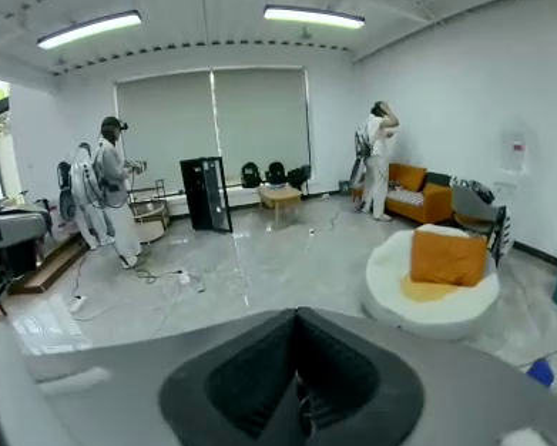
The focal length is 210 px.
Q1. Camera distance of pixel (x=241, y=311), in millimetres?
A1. 1625 millimetres.

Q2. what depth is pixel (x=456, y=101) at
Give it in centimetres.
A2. Looks like 190 centimetres.

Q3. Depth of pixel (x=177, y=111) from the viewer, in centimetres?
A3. It's about 339 centimetres away.

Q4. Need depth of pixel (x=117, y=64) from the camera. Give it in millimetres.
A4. Around 2676 millimetres.

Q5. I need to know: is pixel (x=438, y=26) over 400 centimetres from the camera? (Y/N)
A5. N

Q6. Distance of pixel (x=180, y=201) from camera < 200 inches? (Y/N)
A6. Y

